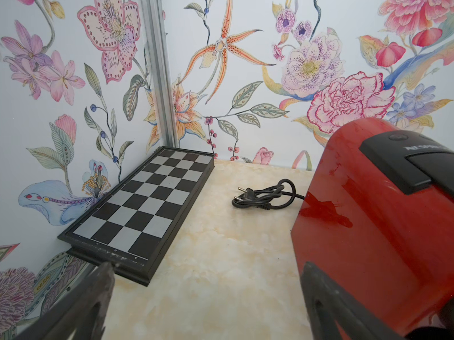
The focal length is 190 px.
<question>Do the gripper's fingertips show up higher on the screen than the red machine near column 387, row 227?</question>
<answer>no</answer>
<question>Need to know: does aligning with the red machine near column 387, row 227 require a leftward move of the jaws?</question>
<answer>no</answer>
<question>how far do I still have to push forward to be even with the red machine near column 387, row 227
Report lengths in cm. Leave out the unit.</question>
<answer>4.2</answer>
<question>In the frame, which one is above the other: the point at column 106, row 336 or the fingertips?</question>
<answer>the fingertips</answer>
